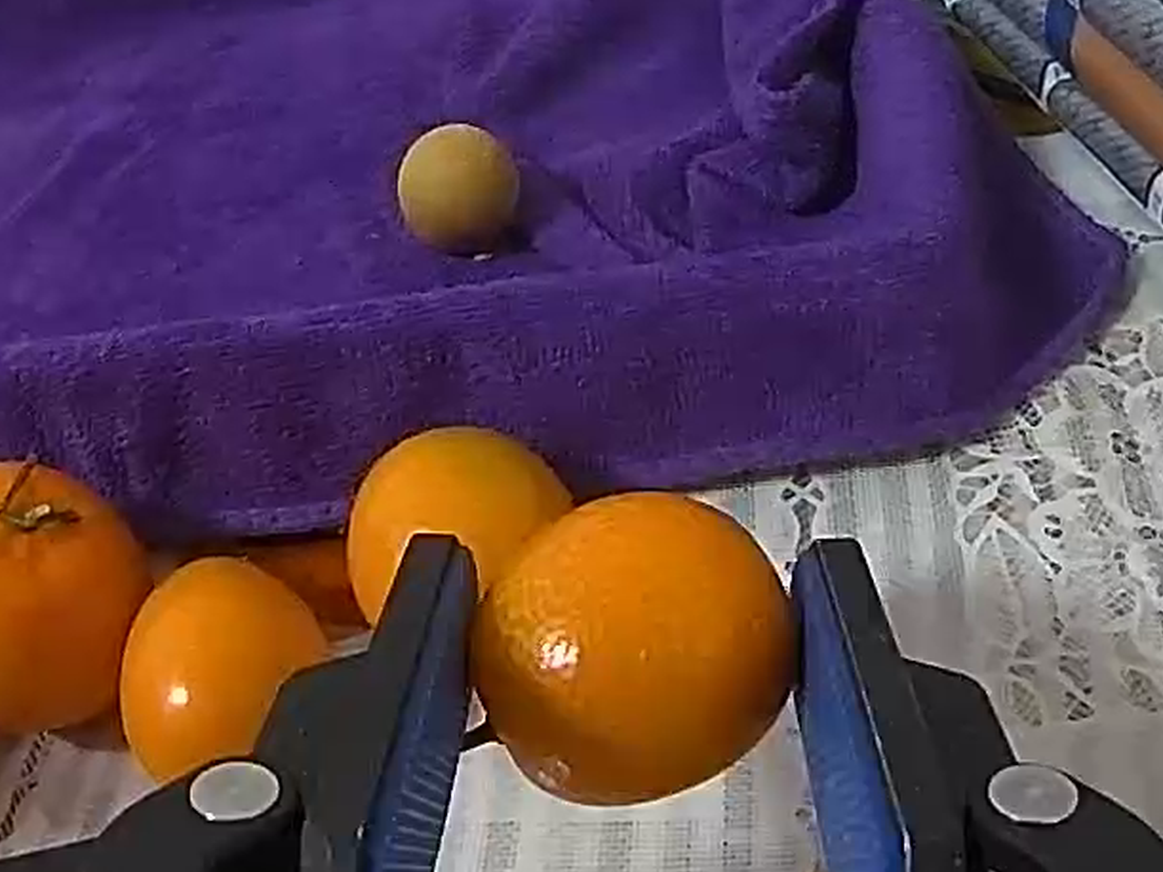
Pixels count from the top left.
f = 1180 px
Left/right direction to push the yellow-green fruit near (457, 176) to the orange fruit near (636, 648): right.
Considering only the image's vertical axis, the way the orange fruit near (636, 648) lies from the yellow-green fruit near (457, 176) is down.
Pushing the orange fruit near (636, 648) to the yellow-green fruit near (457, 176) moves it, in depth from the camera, farther
